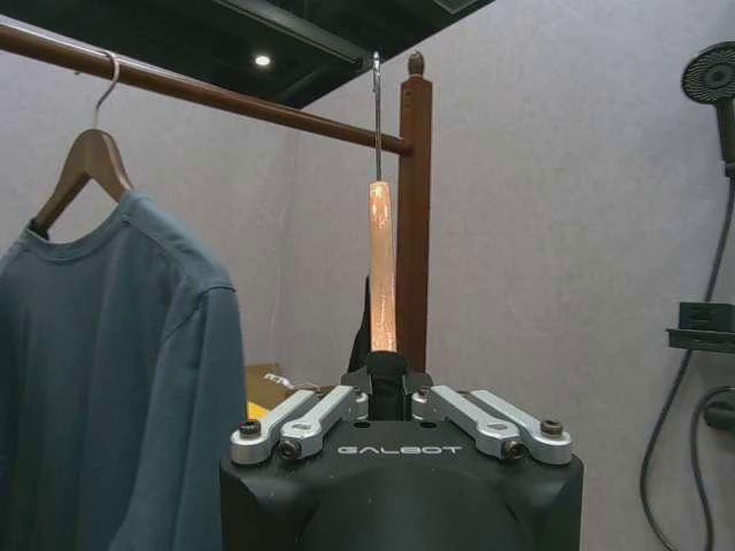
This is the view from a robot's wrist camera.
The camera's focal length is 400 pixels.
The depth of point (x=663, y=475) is 76 centimetres.
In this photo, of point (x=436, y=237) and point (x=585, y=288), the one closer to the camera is point (x=585, y=288).
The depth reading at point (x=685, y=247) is 76 centimetres.
